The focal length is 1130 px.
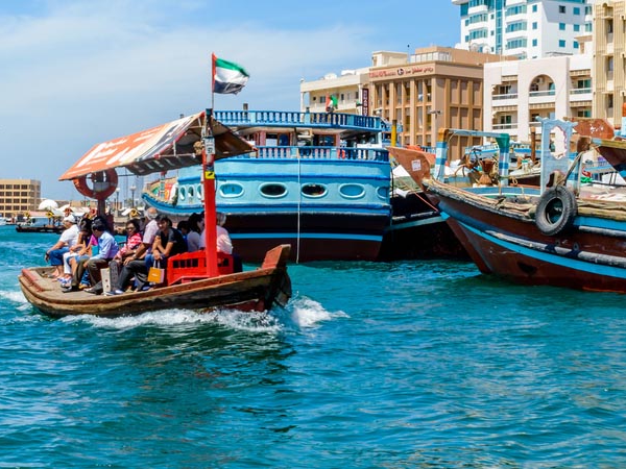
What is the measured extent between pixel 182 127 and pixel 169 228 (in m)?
1.71

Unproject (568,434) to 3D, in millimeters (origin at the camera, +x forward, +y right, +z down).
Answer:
(10717, 2385, 1871)

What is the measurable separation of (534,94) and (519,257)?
173 ft

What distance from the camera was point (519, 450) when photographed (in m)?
10.1

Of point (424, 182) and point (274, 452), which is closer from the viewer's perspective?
point (274, 452)

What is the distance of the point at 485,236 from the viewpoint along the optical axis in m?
26.0

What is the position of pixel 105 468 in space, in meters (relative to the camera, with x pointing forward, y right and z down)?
(9.59, -1.77, 2.00)

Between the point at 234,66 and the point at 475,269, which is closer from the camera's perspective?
the point at 234,66

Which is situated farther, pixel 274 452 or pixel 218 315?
pixel 218 315

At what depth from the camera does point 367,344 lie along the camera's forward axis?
16.3 meters

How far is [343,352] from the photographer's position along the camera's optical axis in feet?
50.8

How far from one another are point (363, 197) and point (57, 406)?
21.6 metres

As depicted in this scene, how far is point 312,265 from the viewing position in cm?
3326

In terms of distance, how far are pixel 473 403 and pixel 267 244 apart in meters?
21.1

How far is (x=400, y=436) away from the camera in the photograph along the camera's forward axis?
1064 centimetres

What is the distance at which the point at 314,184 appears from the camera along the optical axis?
106 ft

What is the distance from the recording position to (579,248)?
22948 millimetres

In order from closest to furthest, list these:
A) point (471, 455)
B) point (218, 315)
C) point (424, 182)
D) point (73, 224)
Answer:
point (471, 455) < point (218, 315) < point (73, 224) < point (424, 182)

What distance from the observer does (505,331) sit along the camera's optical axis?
17.6m

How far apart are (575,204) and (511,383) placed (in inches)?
401

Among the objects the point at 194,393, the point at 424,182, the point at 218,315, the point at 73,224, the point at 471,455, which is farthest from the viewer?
the point at 424,182

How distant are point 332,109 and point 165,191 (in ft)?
26.6

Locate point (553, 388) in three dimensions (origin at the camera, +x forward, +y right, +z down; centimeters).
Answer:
(1286, 270, 173)
